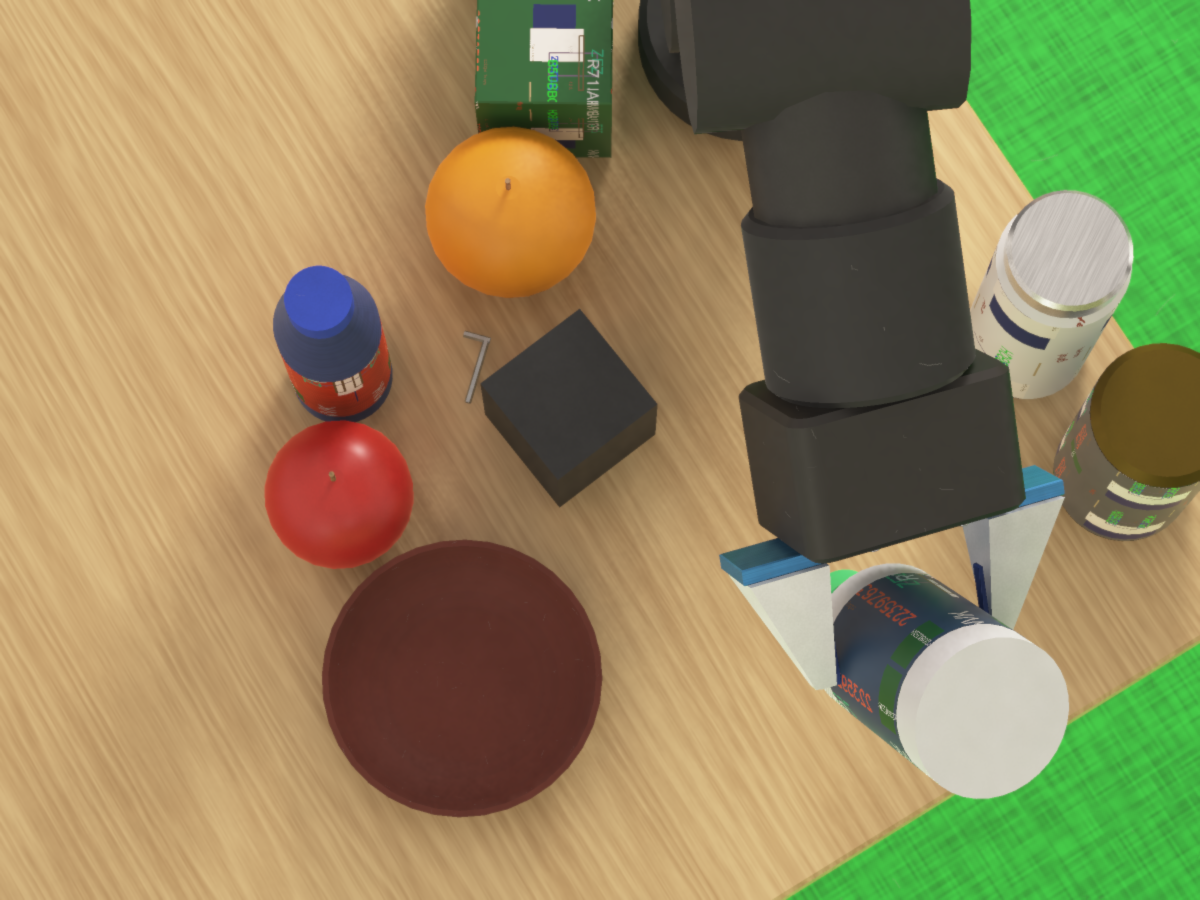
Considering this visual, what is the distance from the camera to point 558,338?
4.650 feet

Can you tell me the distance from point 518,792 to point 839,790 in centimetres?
15.1

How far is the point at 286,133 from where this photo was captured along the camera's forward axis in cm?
150.3

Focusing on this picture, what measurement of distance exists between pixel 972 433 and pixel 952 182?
1.559ft

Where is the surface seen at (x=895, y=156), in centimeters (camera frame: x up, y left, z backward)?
(9.7, -9.7, -100.4)

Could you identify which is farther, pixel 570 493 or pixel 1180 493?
pixel 570 493

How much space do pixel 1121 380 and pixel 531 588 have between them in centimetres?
29.2

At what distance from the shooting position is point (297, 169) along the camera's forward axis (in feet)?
4.92

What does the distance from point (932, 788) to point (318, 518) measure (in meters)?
0.31

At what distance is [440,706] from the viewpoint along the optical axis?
1.43 meters

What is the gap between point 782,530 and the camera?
105.5 cm

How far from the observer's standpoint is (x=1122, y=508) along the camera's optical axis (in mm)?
1389

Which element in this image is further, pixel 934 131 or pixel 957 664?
pixel 934 131

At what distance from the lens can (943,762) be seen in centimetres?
102.8

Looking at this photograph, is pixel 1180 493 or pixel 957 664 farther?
pixel 1180 493

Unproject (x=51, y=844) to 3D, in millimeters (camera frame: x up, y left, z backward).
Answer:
(-184, 255, -1421)

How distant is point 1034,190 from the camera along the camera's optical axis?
2.30 metres
